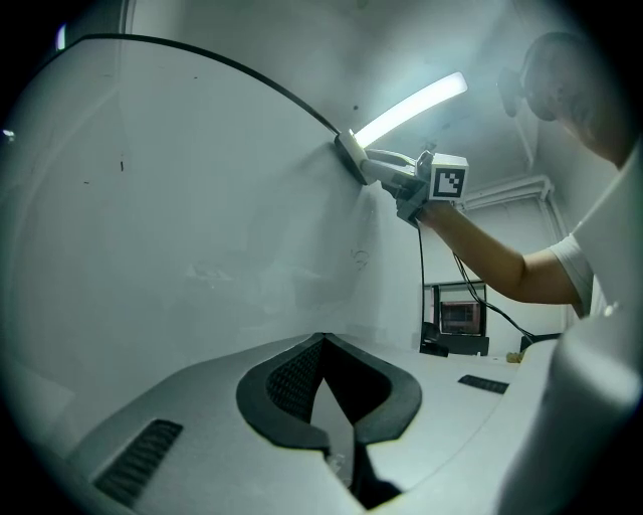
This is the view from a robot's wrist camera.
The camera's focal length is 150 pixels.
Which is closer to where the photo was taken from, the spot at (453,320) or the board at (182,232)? board at (182,232)
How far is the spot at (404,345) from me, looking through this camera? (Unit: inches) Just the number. 14
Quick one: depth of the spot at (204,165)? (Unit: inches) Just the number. 4
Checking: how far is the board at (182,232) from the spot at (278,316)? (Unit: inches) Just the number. 5
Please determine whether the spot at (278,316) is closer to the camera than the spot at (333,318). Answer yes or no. Yes.
